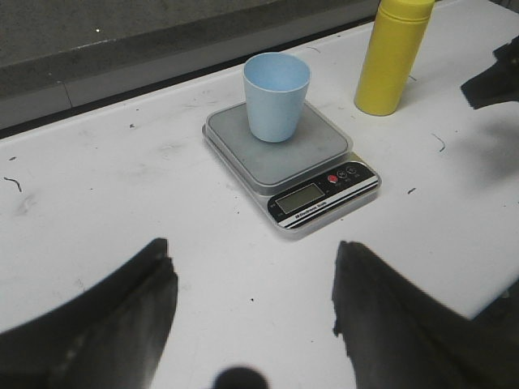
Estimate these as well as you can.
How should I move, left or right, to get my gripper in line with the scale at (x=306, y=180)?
right
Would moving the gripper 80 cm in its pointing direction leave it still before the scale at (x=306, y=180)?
no
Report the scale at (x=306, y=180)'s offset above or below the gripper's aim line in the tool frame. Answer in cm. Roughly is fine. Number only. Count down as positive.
9
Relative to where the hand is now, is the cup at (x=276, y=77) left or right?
right
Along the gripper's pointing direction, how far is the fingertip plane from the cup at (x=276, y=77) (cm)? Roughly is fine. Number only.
38
